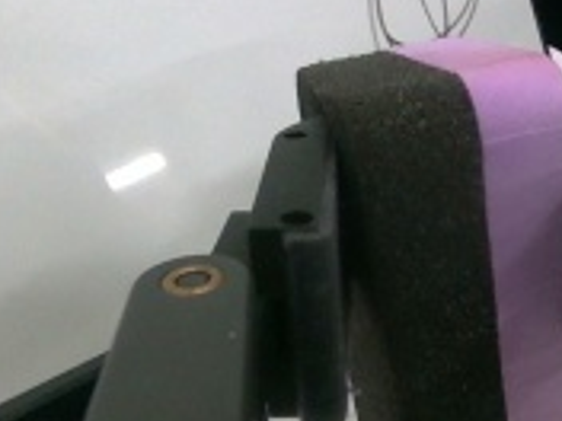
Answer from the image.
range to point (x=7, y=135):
0.162 m
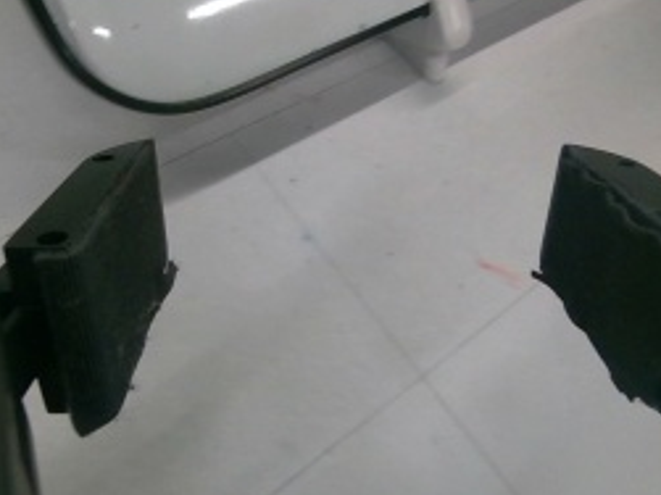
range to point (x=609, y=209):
0.087 m
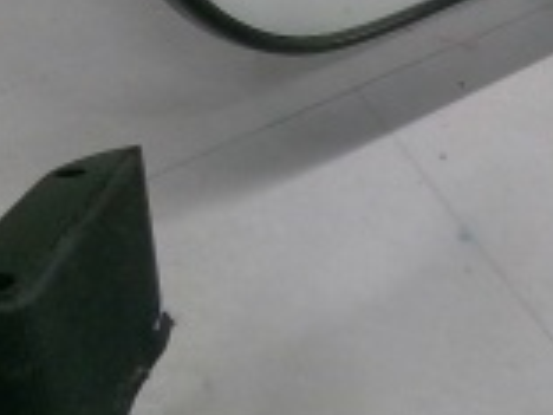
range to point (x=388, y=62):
0.180 m
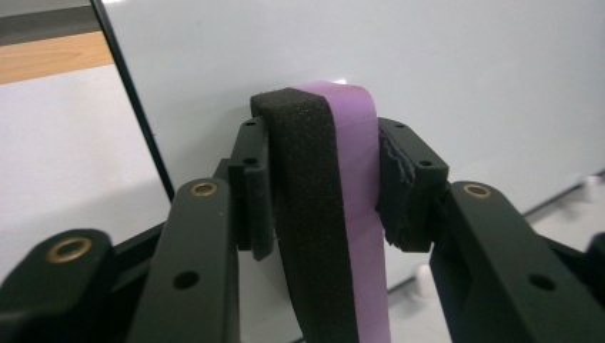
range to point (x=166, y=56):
0.109 m
